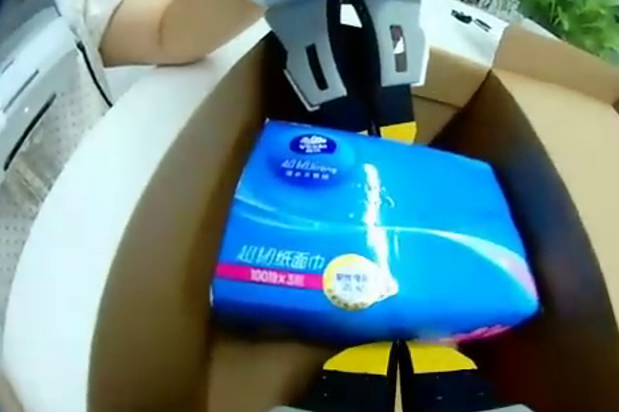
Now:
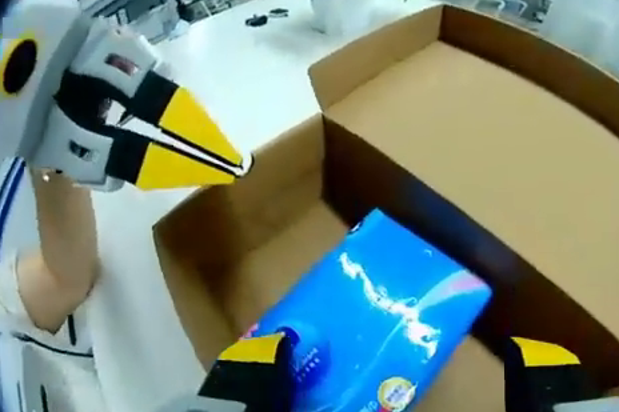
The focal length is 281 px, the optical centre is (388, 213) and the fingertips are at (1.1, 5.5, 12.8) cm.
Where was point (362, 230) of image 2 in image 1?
[461, 158]
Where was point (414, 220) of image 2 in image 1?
[510, 187]
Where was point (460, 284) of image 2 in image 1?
[516, 269]
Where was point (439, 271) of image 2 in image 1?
[503, 237]
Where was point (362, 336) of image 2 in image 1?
[393, 202]
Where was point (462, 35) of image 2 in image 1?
out of view
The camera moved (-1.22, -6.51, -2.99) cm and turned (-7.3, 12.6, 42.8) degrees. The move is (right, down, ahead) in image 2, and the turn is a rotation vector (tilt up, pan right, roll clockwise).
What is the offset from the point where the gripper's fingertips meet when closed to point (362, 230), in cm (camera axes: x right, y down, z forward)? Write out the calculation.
Same point in image 1: (461, 158)
Lens distortion: small
Without the rotation = (461, 158) rotated by (7.3, -12.6, -42.8) degrees = (334, 110)
Parallax in y = 110 - 230 = -120 px
Pixels from centre = 110 - 213 = -103 px
Depth = (focal length * move down - pixels from centre * move ahead) / parallax = (281 * (-6.51) - (-103) * (-2.99)) / (-120) = (-1829.31 - 307.97) / (-120) = -2137.28 / (-120) = 17.8 cm
Right of the camera = (x - centre x) * depth / focal length = (362 - 388) * 17.8 / 281 = -1.6 cm
Down from the camera = (y - centre y) * depth / focal length = (230 - 213) * 17.8 / 281 = 1.1 cm
From the fingertips = (right, down, depth) - fingertips = (-1.6, 1.1, 17.8) - (1.1, 5.5, 12.8) = (-2.7, -4.4, 5.0) cm
Between the fingers? no
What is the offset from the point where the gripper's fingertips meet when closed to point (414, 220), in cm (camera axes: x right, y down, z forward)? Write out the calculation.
Same point in image 1: (510, 187)
Lens distortion: small
Without the rotation = (510, 187) rotated by (7.3, -12.6, -42.8) degrees = (389, 102)
Parallax in y = 102 - 220 = -118 px
Pixels from centre = 102 - 213 = -111 px
Depth = (focal length * move down - pixels from centre * move ahead) / parallax = (281 * (-6.51) - (-111) * (-2.99)) / (-118) = (-1829.31 - 331.89) / (-118) = -2161.2 / (-118) = 18.3 cm
Right of the camera = (x - centre x) * depth / focal length = (414 - 388) * 18.3 / 281 = 1.7 cm
Down from the camera = (y - centre y) * depth / focal length = (220 - 213) * 18.3 / 281 = 0.5 cm
From the fingertips = (right, down, depth) - fingertips = (1.7, 0.5, 18.3) - (1.1, 5.5, 12.8) = (0.6, -5.0, 5.5) cm
Between the fingers? no
